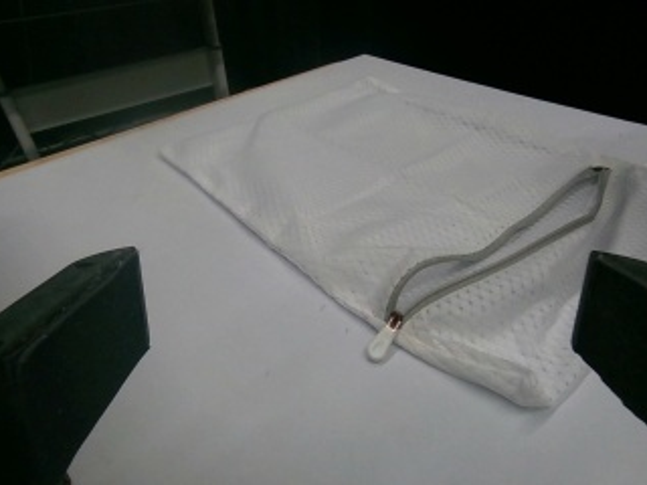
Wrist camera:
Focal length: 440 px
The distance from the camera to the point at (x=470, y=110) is 19 inches.
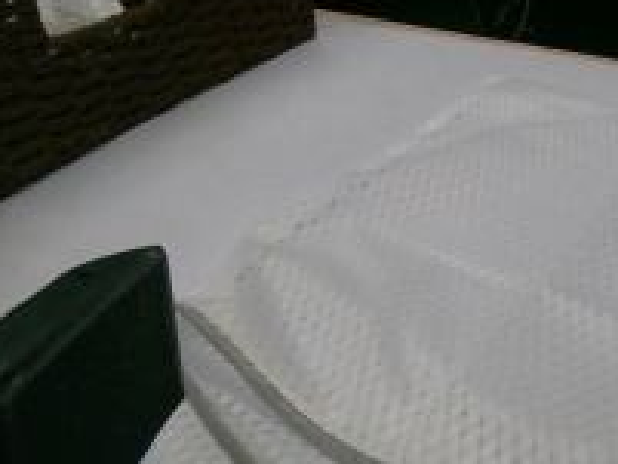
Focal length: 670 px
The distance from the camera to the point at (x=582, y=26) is 67 inches.
